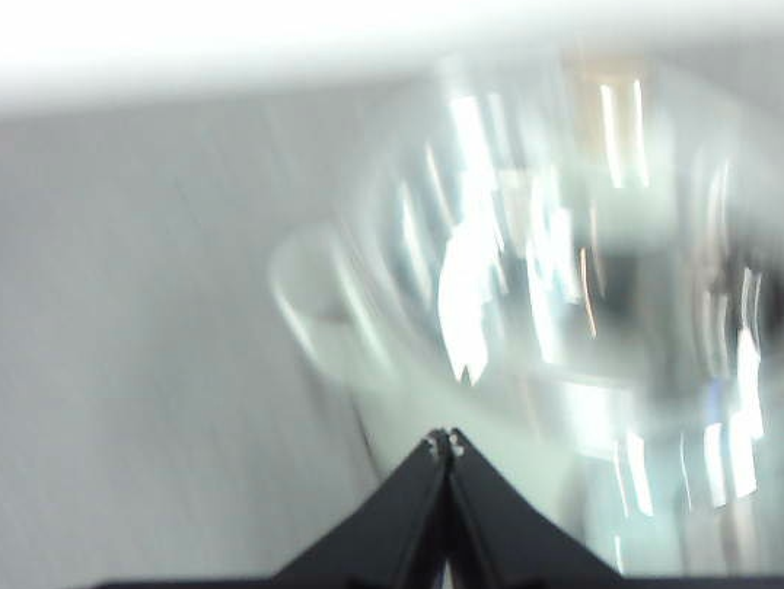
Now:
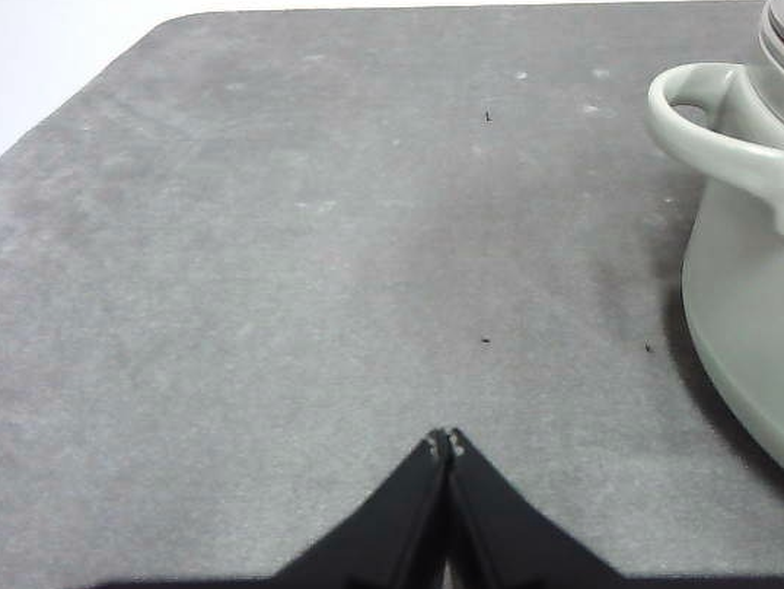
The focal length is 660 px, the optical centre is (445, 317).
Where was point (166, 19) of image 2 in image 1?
out of view
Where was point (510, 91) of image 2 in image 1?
[207, 185]
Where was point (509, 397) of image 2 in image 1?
[239, 498]
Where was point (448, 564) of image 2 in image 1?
on the gripper
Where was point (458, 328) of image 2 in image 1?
[191, 447]
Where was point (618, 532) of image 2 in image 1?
hidden
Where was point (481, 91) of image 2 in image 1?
[179, 189]
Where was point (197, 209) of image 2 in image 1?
out of view
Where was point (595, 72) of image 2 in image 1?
[280, 154]
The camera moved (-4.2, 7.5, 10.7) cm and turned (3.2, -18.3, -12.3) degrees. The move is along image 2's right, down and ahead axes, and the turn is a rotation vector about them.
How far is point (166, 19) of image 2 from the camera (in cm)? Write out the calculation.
Match in image 1: out of view, so can't triangulate
Depth by eye ≈ 73.5 cm
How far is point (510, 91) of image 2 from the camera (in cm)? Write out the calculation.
Match in image 1: (207, 185)
Lens distortion: small
Without the rotation = (207, 185) rotated by (-3.2, 18.3, 12.3) degrees = (454, 206)
Shift in y = 206 − 91 = 115 px
Pixels from centre = 206 − 317 = -111 px
Depth = (focal length × move down − pixels from centre × move ahead) / shift = (660 × 7.5 − (-111) × 10.7) / 115 = (4950 − (-1187.7)) / 115 = 6137.7 / 115 = 53.4 cm
